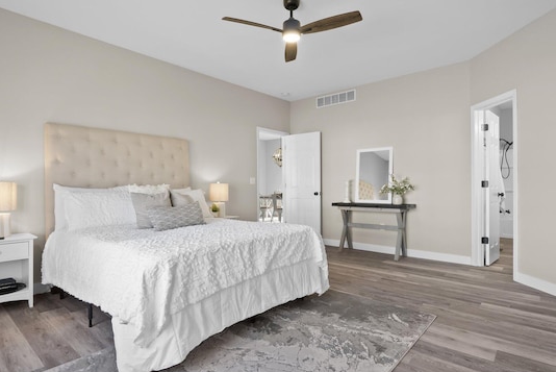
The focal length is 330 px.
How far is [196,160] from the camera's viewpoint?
475 centimetres

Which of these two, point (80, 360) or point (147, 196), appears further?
point (147, 196)

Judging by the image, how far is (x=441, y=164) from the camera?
4621mm

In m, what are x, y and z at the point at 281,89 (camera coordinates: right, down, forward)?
(0.06, -1.65, 5.58)

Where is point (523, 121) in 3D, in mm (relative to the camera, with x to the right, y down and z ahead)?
(2639, -694, 3494)

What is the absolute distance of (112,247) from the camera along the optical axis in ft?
7.37

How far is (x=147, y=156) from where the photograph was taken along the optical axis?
410cm

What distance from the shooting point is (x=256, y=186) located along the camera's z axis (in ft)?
18.6

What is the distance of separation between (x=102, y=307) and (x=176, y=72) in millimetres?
3307

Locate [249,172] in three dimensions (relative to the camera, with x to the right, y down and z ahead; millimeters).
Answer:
(-483, -228, 5547)

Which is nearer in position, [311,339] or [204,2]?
[311,339]

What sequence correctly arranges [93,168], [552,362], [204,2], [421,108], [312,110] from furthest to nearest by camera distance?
[312,110], [421,108], [93,168], [204,2], [552,362]

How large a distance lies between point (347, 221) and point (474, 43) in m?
3.03

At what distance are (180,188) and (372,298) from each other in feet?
9.13

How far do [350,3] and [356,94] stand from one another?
2.58 m

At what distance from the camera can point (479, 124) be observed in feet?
14.1

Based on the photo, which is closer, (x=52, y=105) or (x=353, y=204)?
(x=52, y=105)

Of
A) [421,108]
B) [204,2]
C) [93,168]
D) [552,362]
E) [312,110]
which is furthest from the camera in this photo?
[312,110]

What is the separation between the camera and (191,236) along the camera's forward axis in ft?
8.30

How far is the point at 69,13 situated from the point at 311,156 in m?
3.98

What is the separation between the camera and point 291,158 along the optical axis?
619cm

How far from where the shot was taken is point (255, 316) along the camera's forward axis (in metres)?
2.74

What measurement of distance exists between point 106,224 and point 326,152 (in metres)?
3.83
